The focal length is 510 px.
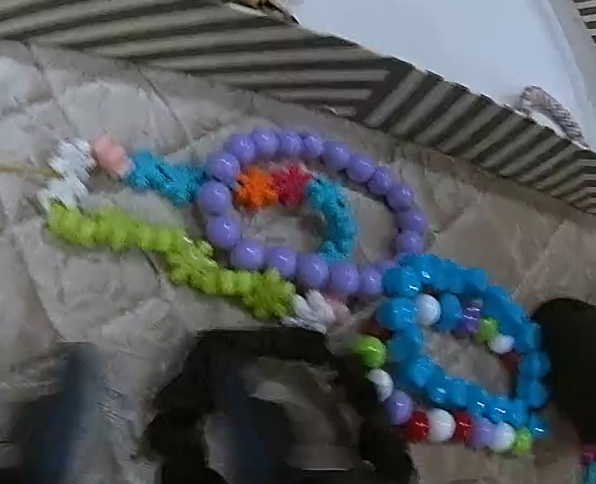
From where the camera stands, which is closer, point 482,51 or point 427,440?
point 427,440

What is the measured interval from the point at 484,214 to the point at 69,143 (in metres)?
0.152

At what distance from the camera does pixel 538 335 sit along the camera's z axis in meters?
0.164

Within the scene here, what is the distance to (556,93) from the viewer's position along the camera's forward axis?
0.843 feet

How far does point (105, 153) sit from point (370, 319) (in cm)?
8.9

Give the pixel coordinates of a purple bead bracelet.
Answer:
[316,212]

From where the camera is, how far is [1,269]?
0.116m

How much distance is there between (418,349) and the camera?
0.143 metres

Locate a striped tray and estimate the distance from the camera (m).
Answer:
[239,44], 0.149 m

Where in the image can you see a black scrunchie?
[190,444]

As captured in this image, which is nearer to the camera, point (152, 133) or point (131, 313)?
point (131, 313)

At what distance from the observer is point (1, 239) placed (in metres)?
0.119

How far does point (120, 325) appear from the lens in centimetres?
12.3

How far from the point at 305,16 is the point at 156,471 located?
17.2 cm

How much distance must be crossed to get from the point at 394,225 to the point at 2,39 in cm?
14.7

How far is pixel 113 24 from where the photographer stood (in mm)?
140

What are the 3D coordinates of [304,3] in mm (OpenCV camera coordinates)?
(7, -98, 199)

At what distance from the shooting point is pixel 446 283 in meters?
0.157

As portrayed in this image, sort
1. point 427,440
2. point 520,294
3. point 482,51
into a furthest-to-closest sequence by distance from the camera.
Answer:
1. point 482,51
2. point 520,294
3. point 427,440

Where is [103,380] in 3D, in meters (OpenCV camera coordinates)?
(-0.046, 0.034, 0.116)

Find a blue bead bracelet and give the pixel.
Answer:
(467, 354)
